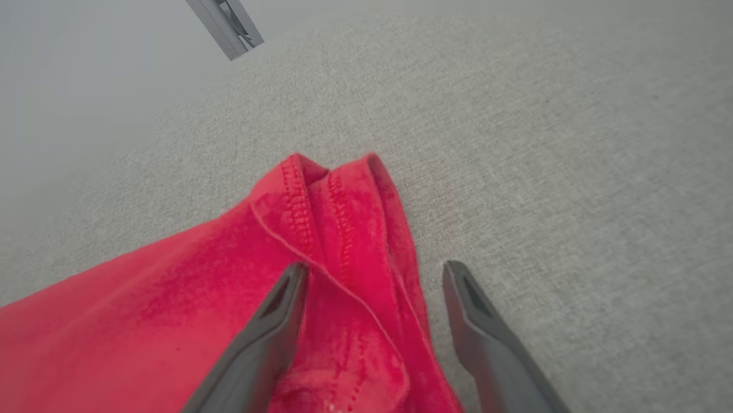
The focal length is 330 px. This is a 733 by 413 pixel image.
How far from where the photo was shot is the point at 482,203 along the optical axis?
0.116 meters

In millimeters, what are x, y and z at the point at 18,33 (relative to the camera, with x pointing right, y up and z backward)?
(-524, 262, -511)

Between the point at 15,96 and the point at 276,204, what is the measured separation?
0.733m

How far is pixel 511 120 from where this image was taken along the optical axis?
13.4cm

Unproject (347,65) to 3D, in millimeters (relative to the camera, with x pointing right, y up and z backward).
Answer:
(-11, 83, -208)

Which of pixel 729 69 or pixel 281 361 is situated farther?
pixel 729 69

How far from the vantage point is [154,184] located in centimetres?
20.3

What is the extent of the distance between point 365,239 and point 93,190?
0.237 metres

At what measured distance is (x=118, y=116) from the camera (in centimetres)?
61.9

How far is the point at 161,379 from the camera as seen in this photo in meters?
0.108

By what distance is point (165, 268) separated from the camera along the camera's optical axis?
126mm

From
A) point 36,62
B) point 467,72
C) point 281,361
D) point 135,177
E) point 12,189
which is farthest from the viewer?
point 12,189

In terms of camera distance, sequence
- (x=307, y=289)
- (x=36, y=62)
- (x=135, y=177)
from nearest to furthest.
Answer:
(x=307, y=289)
(x=135, y=177)
(x=36, y=62)

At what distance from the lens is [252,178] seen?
0.167 metres

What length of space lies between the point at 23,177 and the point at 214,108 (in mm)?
685

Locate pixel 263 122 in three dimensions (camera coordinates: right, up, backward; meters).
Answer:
(-0.059, 0.048, -0.199)

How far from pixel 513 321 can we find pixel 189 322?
10.9cm

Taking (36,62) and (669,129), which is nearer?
(669,129)

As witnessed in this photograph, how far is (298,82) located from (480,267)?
0.168 meters

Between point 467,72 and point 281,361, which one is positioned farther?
point 467,72

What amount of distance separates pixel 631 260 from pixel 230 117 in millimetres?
219

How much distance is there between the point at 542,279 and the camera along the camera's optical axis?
0.309 ft

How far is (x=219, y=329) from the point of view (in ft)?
0.366
